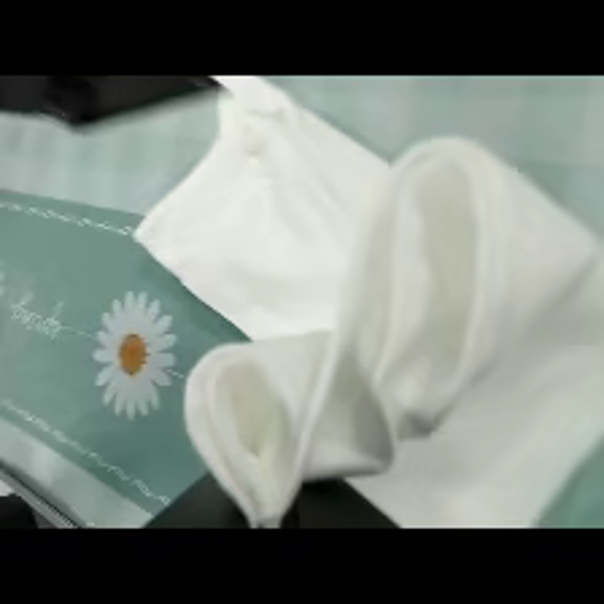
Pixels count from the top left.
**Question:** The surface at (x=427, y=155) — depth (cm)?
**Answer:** 38.4 cm, roughly.

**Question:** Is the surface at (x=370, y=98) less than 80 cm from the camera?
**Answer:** Yes.

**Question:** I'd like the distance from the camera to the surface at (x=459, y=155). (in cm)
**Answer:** About 37.4 cm.

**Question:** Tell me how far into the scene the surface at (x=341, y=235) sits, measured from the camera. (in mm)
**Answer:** The depth is 439 mm.

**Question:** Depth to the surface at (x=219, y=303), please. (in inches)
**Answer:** Roughly 20.0 in.

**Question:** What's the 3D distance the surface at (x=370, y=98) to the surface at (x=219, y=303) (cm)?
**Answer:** Roughly 19.4 cm in a straight line.

